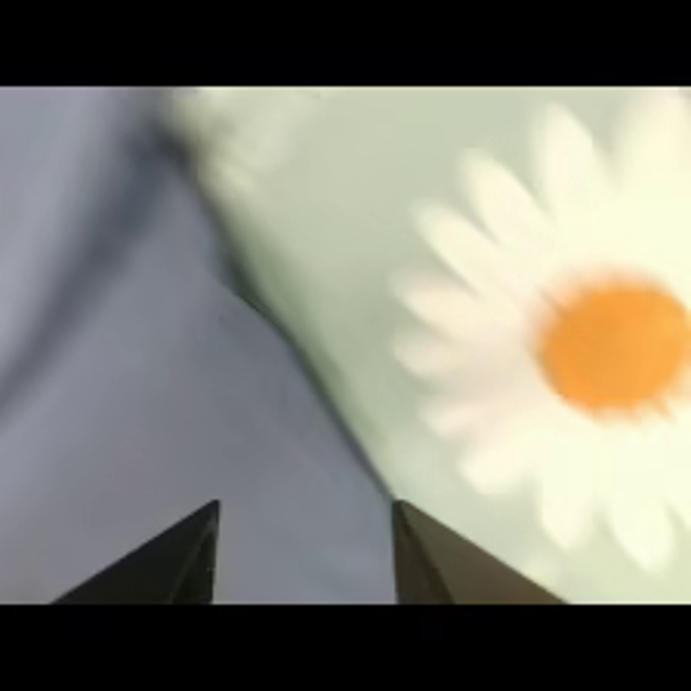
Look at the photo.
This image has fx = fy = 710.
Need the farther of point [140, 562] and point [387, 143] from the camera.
point [387, 143]

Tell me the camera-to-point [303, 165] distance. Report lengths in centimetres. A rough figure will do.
22 cm

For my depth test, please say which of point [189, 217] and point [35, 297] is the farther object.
point [35, 297]

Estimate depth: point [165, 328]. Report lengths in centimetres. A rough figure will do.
29 cm

